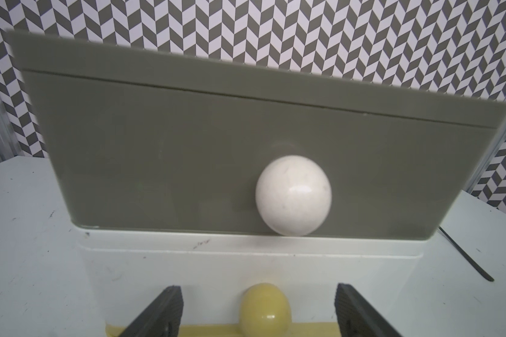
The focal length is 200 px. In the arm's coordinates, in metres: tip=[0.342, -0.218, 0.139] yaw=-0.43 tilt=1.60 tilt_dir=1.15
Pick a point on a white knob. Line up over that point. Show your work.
White knob: pixel (293, 187)
Spot straight below the gripper: (250, 289)
Offset right in the picture ≈ 0.010 m
Offset up in the picture ≈ 0.002 m
Picture right, in the arm's axes = (cos(yaw), sin(yaw)) = (cos(-0.43), sin(-0.43)) = (0.909, -0.417)
Picture up, in the arm's axes = (-sin(yaw), cos(yaw)) = (0.417, 0.909)
Move = offset right × picture right + offset up × picture up = 0.010 × (0.909, -0.417) + 0.002 × (0.417, 0.909) = (0.010, -0.002) m
New position = tip + move = (0.342, -0.218) + (0.010, -0.002) = (0.352, -0.220) m
Distance to move = √(0.010² + (-0.002)²) = 0.010 m
Already lined up (within 0.02 m)? 0.010 < 0.02, so yes
